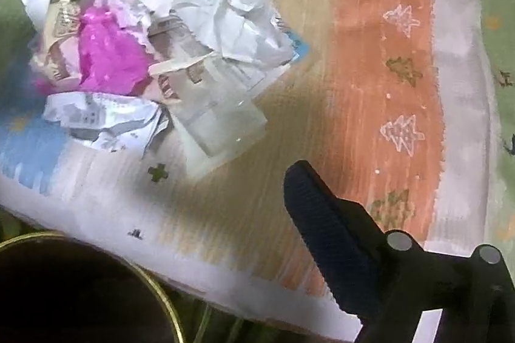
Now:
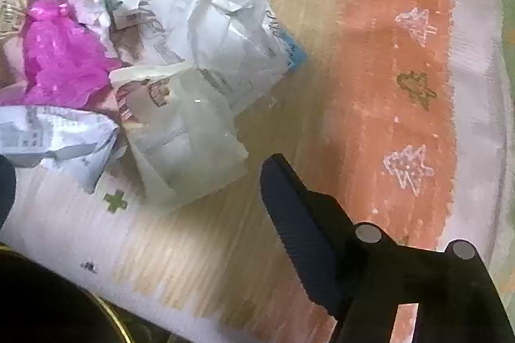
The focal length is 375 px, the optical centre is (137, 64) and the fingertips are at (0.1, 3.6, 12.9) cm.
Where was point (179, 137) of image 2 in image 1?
[211, 109]
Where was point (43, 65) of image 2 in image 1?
[96, 59]
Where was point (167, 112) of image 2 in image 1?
[201, 90]
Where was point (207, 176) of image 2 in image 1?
[235, 141]
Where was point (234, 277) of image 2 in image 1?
[262, 231]
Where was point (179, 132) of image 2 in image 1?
[211, 105]
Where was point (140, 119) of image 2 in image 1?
[180, 95]
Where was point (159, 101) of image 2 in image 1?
[196, 78]
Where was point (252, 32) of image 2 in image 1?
[262, 28]
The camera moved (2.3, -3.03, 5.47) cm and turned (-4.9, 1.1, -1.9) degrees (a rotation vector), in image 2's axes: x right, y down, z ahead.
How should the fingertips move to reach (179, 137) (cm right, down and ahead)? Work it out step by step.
Match in image 1: (211, 109)
Lens distortion: small
Corrected for the turn = (211, 109) rotated by (4.9, -1.1, 1.9) degrees = (202, 79)
Disparity in y = 79 − 137 = -58 px
Pixels from centre = 79 − 64 = 15 px
Depth = (focal length × move down − pixels from centre × move ahead) / disparity = (375 × (-3.03) − 15 × 5.47) / (-58) = (-1136.25 − 82.05) / (-58) = -1218.3 / (-58) = 21.0 cm
Right of the camera = (x − centre x) × depth / focal length = (179 − 137) × 21.0 / 375 = 2.4 cm
Down from the camera = (y − centre y) × depth / focal length = (137 − 64) × 21.0 / 375 = 4.1 cm
From the fingertips = (right, down, depth) − fingertips = (2.4, 4.1, 21.0) − (0.1, 3.6, 12.9) = (2.3, 0.5, 8.1) cm
Between the fingers? no
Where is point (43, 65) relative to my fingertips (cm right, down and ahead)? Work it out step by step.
Match in image 1: (96, 59)
Lens distortion: small
Corrected for the turn = (96, 59) rotated by (4.9, -1.1, 1.9) degrees = (89, 25)
Disparity in x = 89 − 43 = 46 px
Pixels from centre = 89 − 137 = -48 px
Depth = (focal length × move right − pixels from centre × move ahead) / disparity = (375 × 2.3 − (-48) × 5.47) / 46 = (862.5 − (-262.56)) / 46 = 1125.06 / 46 = 24.5 cm
Right of the camera = (x − centre x) × depth / focal length = (43 − 137) × 24.5 / 375 = -6.1 cm
Down from the camera = (y − centre y) × depth / focal length = (65 − 64) × 24.5 / 375 = 0.1 cm
From the fingertips = (right, down, depth) − fingertips = (-6.1, 0.1, 24.5) − (0.1, 3.6, 12.9) = (-6.2, -3.5, 11.6) cm
Between the fingers? no
